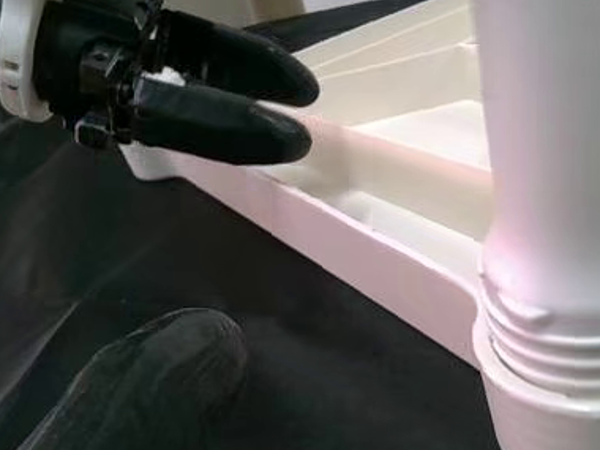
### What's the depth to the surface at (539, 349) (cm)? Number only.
12.9

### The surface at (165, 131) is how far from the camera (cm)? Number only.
24.5

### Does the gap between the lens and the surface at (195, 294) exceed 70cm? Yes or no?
No.

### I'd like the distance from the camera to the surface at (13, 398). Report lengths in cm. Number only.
26.3

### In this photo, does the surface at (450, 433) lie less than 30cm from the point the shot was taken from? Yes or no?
Yes.

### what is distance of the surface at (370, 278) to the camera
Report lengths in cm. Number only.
23.0

